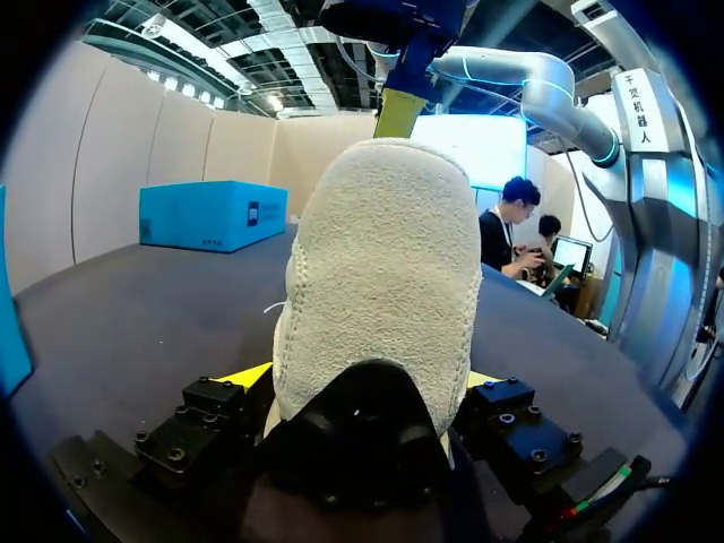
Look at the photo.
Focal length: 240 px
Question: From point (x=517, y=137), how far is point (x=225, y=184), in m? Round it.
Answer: 1.90

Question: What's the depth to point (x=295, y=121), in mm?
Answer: 2292

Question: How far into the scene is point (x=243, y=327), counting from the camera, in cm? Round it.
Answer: 19

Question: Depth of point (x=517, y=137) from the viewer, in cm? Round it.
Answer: 127

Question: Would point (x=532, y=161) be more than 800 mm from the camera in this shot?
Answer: Yes.

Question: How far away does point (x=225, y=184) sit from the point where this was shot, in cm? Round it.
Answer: 37

